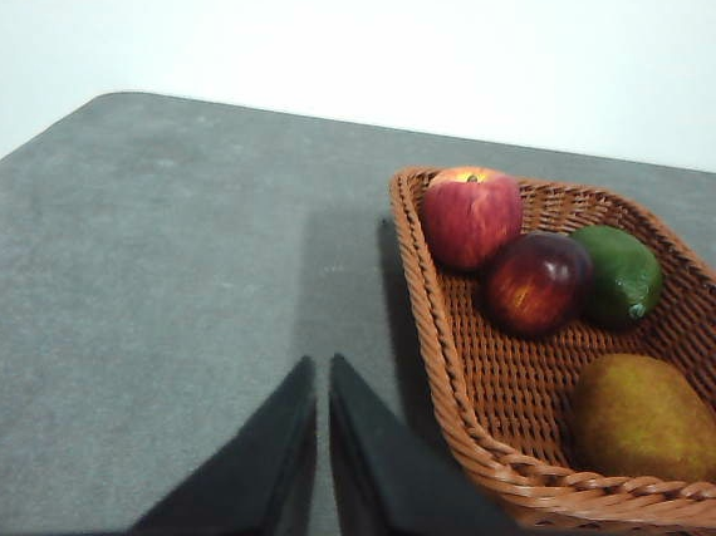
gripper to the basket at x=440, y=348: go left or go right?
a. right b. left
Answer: a
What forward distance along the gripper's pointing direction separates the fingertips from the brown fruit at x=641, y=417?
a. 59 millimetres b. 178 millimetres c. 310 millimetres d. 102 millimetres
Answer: d
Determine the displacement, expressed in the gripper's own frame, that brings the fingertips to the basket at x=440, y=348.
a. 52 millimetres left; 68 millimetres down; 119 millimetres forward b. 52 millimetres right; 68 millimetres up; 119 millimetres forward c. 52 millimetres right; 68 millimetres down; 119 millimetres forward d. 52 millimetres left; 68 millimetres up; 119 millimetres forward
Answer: c
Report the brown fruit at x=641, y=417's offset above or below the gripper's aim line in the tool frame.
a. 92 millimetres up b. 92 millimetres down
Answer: b
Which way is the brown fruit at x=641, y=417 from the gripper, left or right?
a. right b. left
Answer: a
